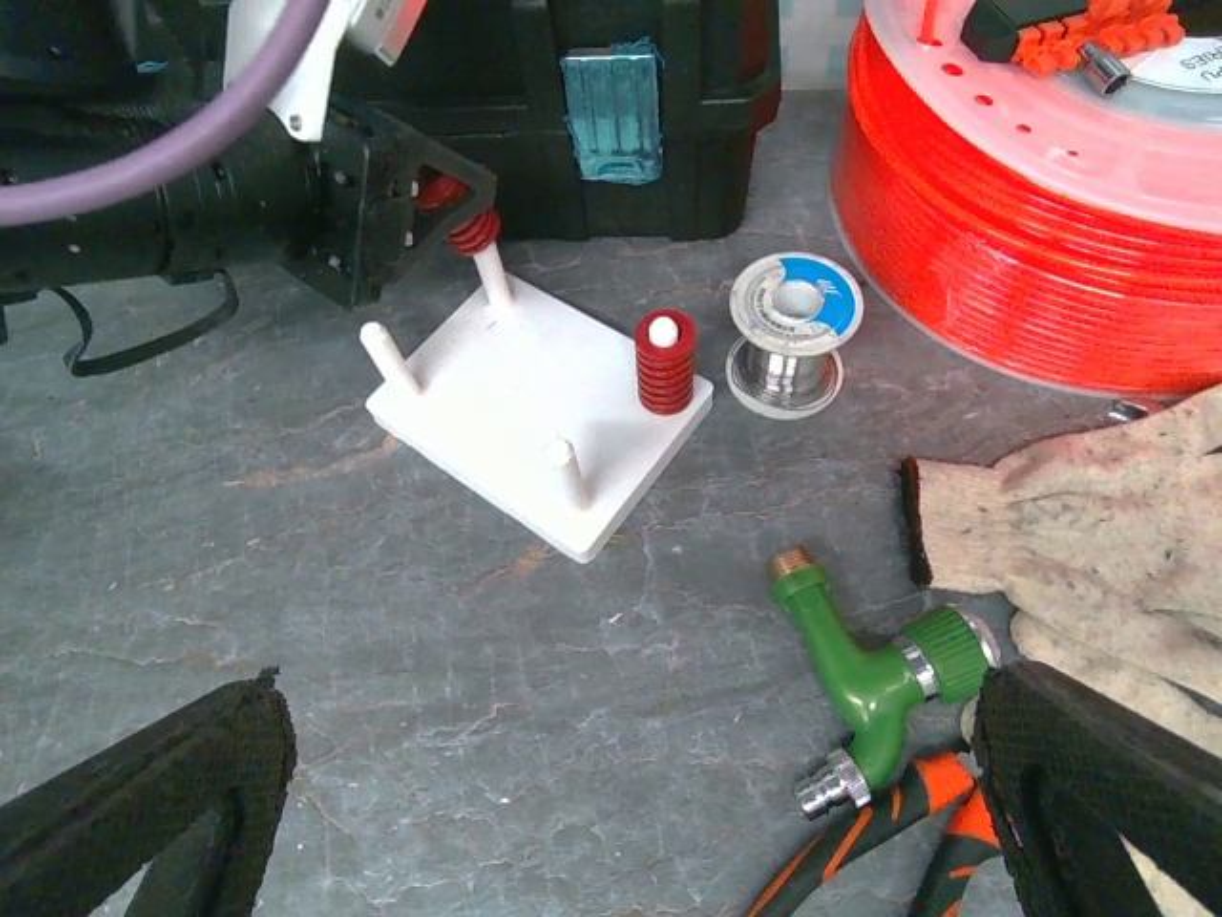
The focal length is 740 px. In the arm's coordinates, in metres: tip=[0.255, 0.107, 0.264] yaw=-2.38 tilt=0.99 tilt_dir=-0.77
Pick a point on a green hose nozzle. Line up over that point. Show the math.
Green hose nozzle: pixel (940, 658)
Spot straight below the gripper: (654, 830)
Error right in the picture ~ 0.121 m
Error up in the picture ~ 0.063 m
Picture right, in the arm's axes = (cos(yaw), sin(yaw)) = (cos(-2.38), sin(-2.38)) = (-0.724, -0.690)
Picture up, in the arm's axes = (-sin(yaw), cos(yaw)) = (0.690, -0.724)
Move = error right * picture right + error up * picture up = 0.121 * (-0.724, -0.690) + 0.063 * (0.690, -0.724) = (-0.044, -0.129) m
Target = tip + move = (0.255, 0.107) + (-0.044, -0.129) = (0.211, -0.022) m
Length of the move = sqrt((-0.044)**2 + (-0.129)**2) = 0.136 m
Lined up before the move (within 0.02 m)? 0.136 >= 0.02, so no
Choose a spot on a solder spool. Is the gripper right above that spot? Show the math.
Solder spool: pixel (795, 304)
Spot straight below the gripper: (654, 830)
Error right in the picture ~ 0.077 m
Error up in the picture ~ 0.230 m
Picture right, in the arm's axes = (cos(yaw), sin(yaw)) = (cos(-2.38), sin(-2.38)) = (-0.724, -0.690)
Picture up, in the arm's axes = (-sin(yaw), cos(yaw)) = (0.690, -0.724)
Move = error right * picture right + error up * picture up = 0.077 * (-0.724, -0.690) + 0.230 * (0.690, -0.724) = (0.103, -0.220) m
Target = tip + move = (0.255, 0.107) + (0.103, -0.220) = (0.358, -0.113) m
Length of the move = sqrt(0.103**2 + (-0.220)**2) = 0.243 m
Lined up (within 0.02 m)? 0.243 >= 0.02, so no
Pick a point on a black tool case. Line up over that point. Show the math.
Black tool case: pixel (478, 85)
Spot straight below the gripper: (654, 830)
Error right in the picture ~ -0.076 m
Error up in the picture ~ 0.324 m
Picture right, in the arm's axes = (cos(yaw), sin(yaw)) = (cos(-2.38), sin(-2.38)) = (-0.724, -0.690)
Picture up, in the arm's axes = (-sin(yaw), cos(yaw)) = (0.690, -0.724)
Move = error right * picture right + error up * picture up = -0.076 * (-0.724, -0.690) + 0.324 * (0.690, -0.724) = (0.279, -0.182) m
Target = tip + move = (0.255, 0.107) + (0.279, -0.182) = (0.534, -0.075) m
Length of the move = sqrt(0.279**2 + (-0.182)**2) = 0.333 m
Lined up before the move (within 0.02 m)? 0.333 >= 0.02, so no
